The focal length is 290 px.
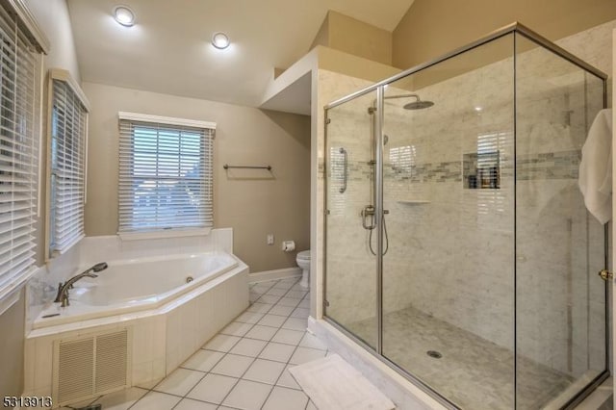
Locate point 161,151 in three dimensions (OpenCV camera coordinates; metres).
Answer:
(-1.55, -0.57, 3.08)

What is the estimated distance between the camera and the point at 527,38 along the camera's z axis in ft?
4.84

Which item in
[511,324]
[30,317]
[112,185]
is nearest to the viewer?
[30,317]

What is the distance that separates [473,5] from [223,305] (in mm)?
3147

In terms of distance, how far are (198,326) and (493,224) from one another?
227 centimetres

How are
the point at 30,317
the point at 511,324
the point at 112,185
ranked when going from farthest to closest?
the point at 112,185 → the point at 511,324 → the point at 30,317

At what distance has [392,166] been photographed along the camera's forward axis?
2348mm

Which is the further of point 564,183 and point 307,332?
point 307,332

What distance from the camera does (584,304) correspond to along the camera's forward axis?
1.73 m

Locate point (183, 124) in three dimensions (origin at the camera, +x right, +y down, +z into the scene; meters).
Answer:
(-1.34, -0.86, 3.13)

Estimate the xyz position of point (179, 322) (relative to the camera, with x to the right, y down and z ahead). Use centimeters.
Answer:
(-85, 78, 192)

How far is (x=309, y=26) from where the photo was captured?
273 centimetres

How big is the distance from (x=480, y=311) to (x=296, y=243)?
229cm

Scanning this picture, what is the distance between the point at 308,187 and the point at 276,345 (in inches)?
87.8

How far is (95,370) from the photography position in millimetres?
1641

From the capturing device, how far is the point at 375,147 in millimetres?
2236

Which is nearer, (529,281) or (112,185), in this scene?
(529,281)

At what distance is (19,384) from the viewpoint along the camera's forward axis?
57.4 inches

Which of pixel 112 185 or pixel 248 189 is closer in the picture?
pixel 112 185

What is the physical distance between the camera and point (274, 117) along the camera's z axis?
373 centimetres

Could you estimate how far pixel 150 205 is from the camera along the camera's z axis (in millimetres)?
3051

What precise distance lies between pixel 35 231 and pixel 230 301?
1.45m

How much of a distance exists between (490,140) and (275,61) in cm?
217
